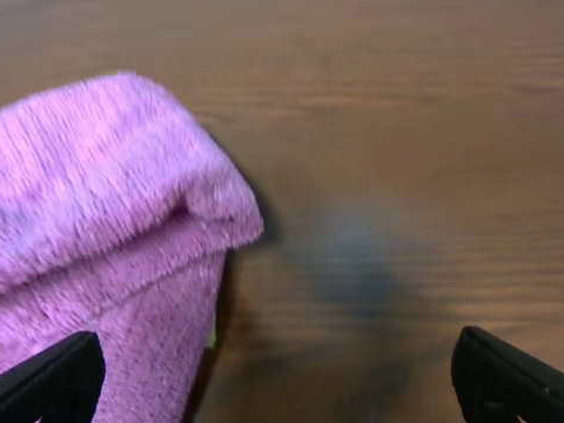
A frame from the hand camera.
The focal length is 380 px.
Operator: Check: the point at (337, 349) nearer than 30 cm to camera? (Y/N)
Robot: Y.
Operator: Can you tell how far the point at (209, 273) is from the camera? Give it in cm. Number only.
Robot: 19.5
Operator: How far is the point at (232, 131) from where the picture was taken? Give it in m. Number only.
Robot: 0.298
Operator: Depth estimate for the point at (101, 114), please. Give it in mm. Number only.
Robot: 197
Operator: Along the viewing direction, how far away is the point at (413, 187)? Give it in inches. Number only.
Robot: 10.2
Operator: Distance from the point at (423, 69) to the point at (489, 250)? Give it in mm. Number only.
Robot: 176
